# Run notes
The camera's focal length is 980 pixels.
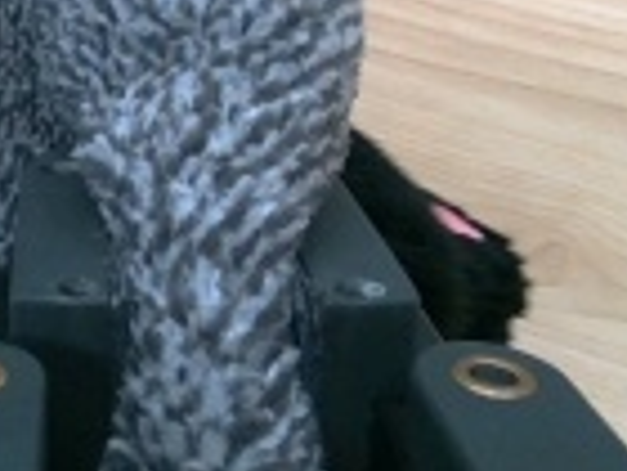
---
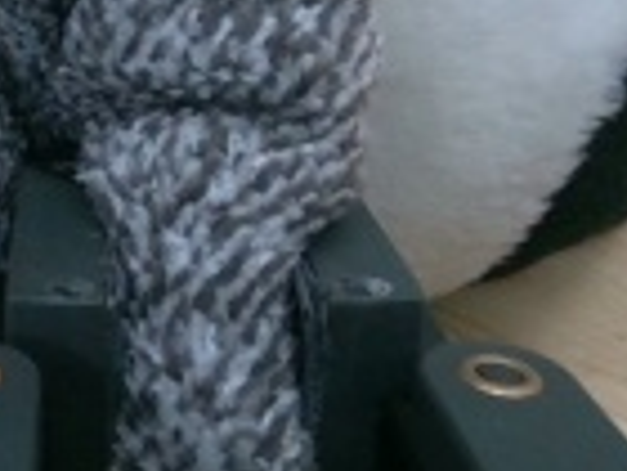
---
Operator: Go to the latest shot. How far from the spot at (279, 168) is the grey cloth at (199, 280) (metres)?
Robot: 0.012 meters
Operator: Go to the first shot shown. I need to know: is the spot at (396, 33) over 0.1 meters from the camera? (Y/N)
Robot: Y
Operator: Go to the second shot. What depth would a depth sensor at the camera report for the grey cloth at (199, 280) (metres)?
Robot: 0.079 meters
